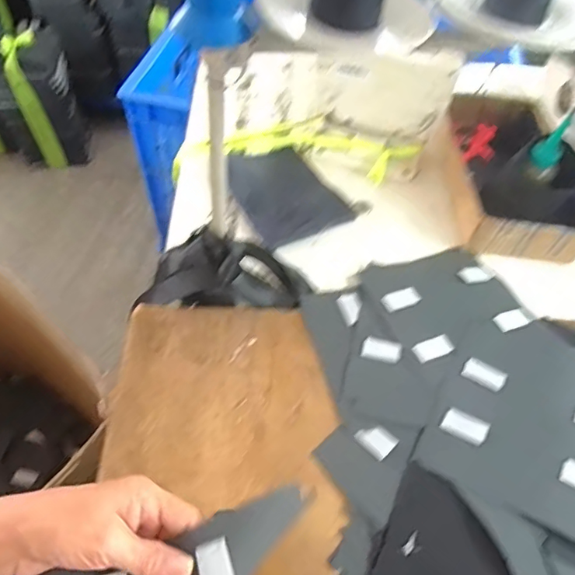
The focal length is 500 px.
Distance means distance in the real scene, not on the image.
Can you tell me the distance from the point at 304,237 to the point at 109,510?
1.317 ft

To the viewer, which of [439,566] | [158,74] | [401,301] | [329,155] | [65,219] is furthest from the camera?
[65,219]

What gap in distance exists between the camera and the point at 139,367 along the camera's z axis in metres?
0.498

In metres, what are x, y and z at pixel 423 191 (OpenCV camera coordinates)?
(0.189, -0.133, 0.697)

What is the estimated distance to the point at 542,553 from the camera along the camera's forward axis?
1.279 feet

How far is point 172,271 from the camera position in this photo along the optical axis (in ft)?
1.782

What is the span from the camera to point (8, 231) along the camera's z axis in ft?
5.666

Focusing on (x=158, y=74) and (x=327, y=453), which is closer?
(x=327, y=453)

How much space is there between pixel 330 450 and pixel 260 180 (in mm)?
367

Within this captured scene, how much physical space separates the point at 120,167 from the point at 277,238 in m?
1.450

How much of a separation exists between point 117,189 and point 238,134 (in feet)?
4.062

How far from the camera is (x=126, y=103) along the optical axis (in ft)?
3.407

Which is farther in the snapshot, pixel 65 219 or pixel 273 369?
pixel 65 219

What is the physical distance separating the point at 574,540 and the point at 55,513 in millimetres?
380

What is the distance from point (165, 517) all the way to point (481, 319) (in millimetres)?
393

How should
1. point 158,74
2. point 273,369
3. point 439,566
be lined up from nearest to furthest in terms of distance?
point 439,566
point 273,369
point 158,74

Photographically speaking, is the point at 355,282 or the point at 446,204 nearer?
the point at 355,282

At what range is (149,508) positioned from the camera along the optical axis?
0.312 meters

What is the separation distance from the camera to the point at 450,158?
716mm

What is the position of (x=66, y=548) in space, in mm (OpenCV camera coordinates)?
(-124, 147, 283)

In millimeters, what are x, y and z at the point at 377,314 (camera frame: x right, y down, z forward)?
(98, 29, 552)

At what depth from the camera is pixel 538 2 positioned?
1.217ft

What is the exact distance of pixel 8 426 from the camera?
42.65 inches
